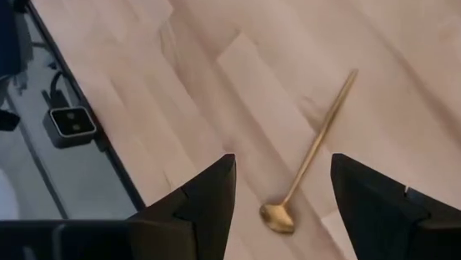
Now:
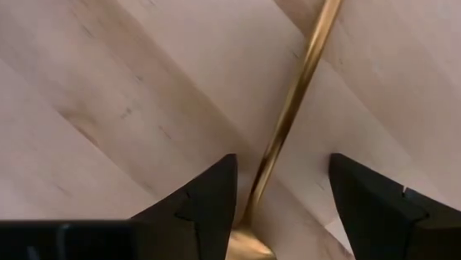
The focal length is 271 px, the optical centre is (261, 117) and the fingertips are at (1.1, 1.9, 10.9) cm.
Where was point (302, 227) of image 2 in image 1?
[310, 218]
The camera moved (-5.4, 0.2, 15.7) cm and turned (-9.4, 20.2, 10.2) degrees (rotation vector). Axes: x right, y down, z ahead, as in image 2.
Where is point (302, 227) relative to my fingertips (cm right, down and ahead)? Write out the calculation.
In image 1: (310, 218)
Lens distortion: small
With the camera's turn undone = (310, 218) rotated by (9.4, -20.2, -10.2) degrees = (226, 168)
Shift in x = 226 - 302 = -76 px
Pixels from centre = 226 - 261 = -35 px
Depth = (focal length * move right - pixels from centre * move ahead) / shift = (271 * (-5.4) - (-35) * 15.7) / (-76) = (-1463.4 - (-549.5)) / (-76) = -913.9 / (-76) = 12.0 cm
Right of the camera = (x - centre x) * depth / focal length = (302 - 261) * 12.0 / 271 = 1.8 cm
Down from the camera = (y - centre y) * depth / focal length = (227 - 117) * 12.0 / 271 = 4.9 cm
From the fingertips = (right, down, depth) - fingertips = (1.8, 4.9, 12.0) - (1.1, 1.9, 10.9) = (0.7, 3.0, 1.1) cm
Between the fingers? no
